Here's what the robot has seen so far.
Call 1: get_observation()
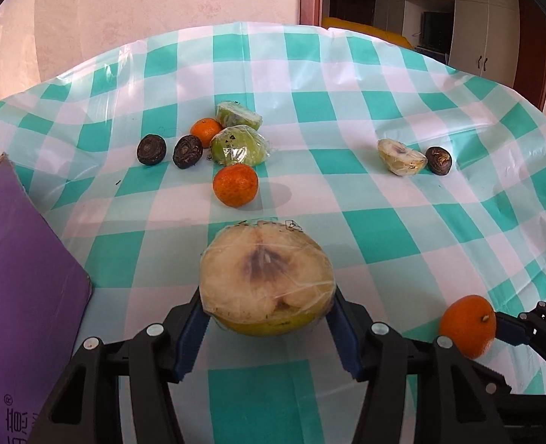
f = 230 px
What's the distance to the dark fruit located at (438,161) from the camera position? approximately 24.6 cm
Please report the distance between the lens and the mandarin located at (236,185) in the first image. approximately 17.6 cm
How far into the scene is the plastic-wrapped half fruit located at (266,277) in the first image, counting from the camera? approximately 9.5 cm
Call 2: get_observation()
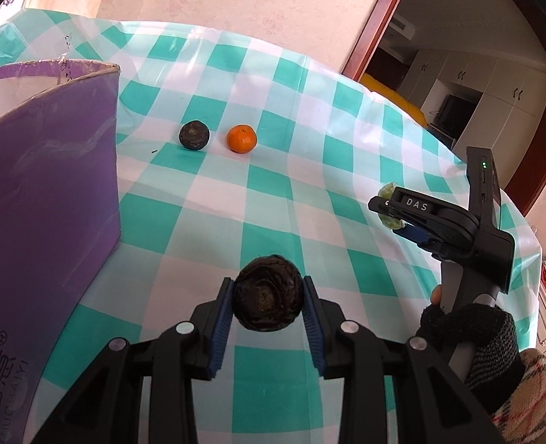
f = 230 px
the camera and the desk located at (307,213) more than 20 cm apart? yes
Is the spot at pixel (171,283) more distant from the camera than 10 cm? yes
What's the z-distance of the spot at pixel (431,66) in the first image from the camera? approximately 30.1 cm
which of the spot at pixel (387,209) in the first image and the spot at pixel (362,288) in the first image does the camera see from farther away the spot at pixel (387,209) in the first image
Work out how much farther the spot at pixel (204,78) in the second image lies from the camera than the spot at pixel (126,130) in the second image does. approximately 5.3 cm
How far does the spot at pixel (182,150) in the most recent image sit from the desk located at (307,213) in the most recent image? approximately 17.3 cm
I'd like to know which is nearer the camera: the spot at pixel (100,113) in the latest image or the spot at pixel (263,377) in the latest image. the spot at pixel (100,113) in the latest image
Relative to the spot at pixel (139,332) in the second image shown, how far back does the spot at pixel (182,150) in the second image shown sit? approximately 16.1 cm
